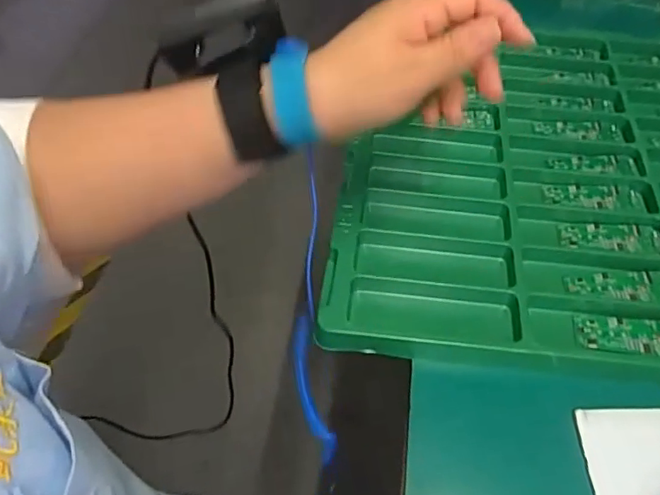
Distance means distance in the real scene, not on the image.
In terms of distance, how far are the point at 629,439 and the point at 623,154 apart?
252 millimetres

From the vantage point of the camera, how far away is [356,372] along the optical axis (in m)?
1.055

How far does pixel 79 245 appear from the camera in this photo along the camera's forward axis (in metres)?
0.334

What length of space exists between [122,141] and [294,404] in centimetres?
71.0

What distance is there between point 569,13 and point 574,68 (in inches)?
6.68

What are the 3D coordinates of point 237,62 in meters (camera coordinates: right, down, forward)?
(-0.050, -0.101, 0.302)

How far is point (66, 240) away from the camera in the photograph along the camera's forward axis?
1.074 ft

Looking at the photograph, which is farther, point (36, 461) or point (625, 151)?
point (625, 151)

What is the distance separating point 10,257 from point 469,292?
0.268m

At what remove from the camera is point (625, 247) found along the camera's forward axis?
394mm

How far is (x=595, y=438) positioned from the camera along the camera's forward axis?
310mm

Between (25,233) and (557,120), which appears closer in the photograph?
(25,233)

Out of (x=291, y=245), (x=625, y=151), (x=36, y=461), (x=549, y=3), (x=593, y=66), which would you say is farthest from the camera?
(x=291, y=245)

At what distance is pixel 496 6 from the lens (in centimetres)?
28.6

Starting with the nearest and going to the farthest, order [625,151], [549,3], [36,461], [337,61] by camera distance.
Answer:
[36,461], [337,61], [625,151], [549,3]

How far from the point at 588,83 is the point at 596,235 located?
196 mm

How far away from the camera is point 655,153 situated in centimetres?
45.7

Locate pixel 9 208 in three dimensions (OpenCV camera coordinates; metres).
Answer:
(-0.142, -0.017, 0.251)

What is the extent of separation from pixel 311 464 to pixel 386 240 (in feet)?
1.949

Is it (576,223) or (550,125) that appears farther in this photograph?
(550,125)

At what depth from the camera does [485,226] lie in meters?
0.420

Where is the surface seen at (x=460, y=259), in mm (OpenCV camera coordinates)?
(96, 9, 397)

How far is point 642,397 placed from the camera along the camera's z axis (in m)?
0.330
